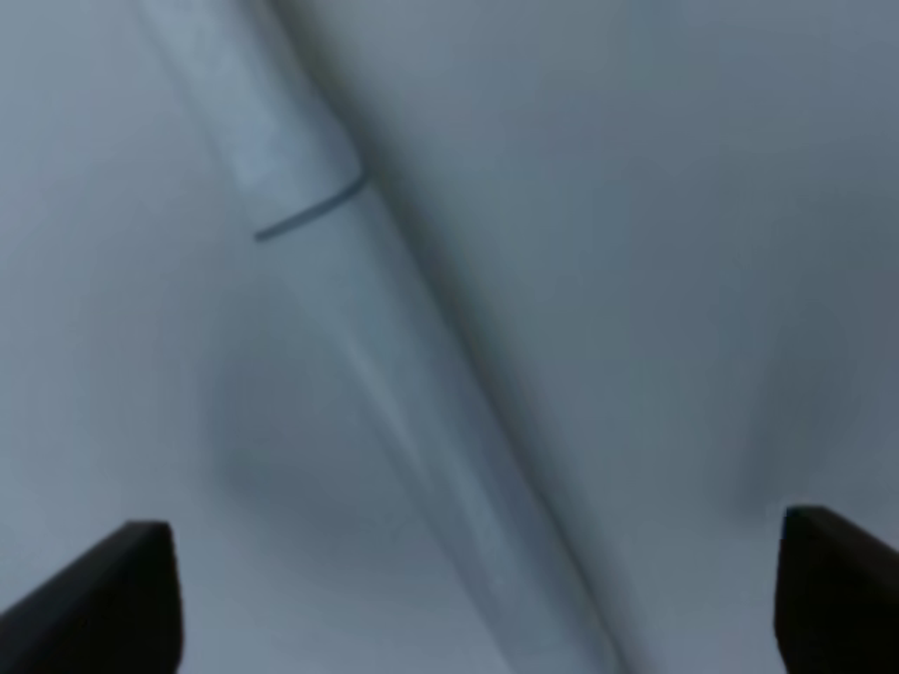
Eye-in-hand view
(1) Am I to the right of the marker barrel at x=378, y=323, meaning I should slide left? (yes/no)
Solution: yes
